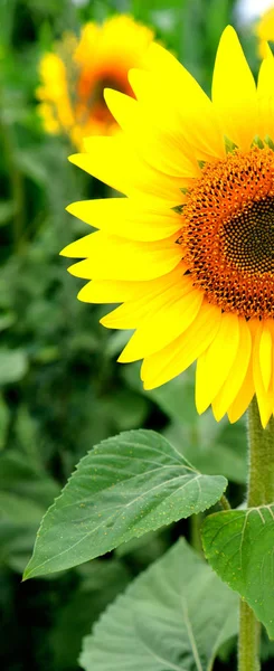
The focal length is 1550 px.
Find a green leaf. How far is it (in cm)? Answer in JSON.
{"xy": [119, 500], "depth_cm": 90.5}
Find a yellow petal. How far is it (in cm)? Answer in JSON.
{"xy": [235, 91], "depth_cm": 90.0}
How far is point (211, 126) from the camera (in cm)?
91.4
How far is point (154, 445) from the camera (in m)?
0.963
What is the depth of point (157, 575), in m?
1.165
